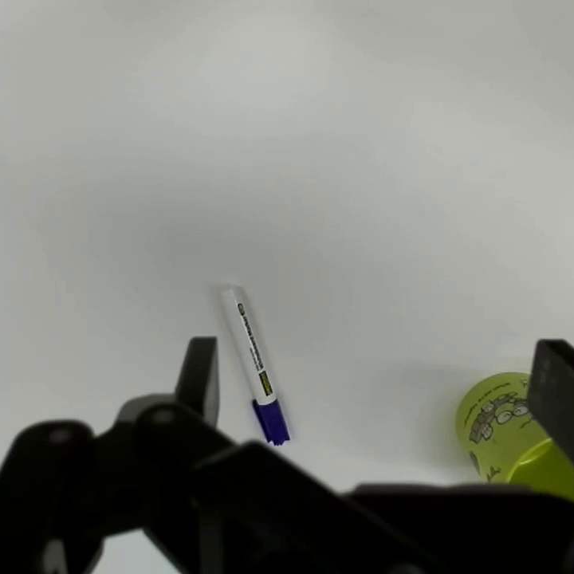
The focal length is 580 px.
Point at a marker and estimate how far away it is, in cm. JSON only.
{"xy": [242, 324], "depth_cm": 43.3}
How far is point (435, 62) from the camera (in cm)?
39.4
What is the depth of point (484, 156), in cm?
41.1
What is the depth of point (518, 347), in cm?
45.1
